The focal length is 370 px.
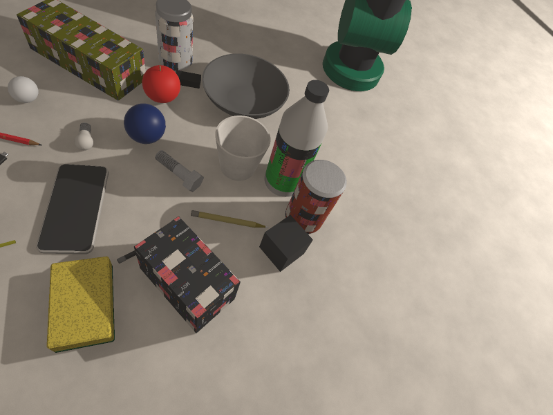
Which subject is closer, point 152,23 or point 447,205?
point 447,205

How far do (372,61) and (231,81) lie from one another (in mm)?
307

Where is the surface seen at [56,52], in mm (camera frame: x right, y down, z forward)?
(-396, -278, 673)

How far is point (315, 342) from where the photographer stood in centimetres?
53.4

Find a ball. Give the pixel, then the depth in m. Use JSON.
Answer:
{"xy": [144, 123], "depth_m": 0.598}

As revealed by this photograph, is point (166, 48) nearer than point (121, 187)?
No

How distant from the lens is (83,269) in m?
0.49

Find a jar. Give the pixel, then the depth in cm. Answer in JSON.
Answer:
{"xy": [174, 33], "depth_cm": 67.9}

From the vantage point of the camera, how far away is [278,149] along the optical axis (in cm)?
56.8

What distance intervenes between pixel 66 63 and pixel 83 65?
0.166 ft

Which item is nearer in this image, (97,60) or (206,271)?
(206,271)

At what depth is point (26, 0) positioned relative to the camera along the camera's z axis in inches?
30.41

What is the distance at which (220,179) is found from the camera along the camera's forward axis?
64.3 cm

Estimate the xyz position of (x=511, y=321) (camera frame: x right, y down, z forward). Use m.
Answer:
(0.386, 0.187, 0.615)

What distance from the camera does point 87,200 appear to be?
1.854 ft

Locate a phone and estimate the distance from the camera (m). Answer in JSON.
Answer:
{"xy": [73, 210], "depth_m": 0.553}

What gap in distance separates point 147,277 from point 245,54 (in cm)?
47.9

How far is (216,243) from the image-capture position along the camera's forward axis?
0.58 metres

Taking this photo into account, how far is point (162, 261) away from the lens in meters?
0.47

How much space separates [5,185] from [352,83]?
26.25 inches

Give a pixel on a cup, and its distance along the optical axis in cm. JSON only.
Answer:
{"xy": [242, 144], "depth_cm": 66.1}
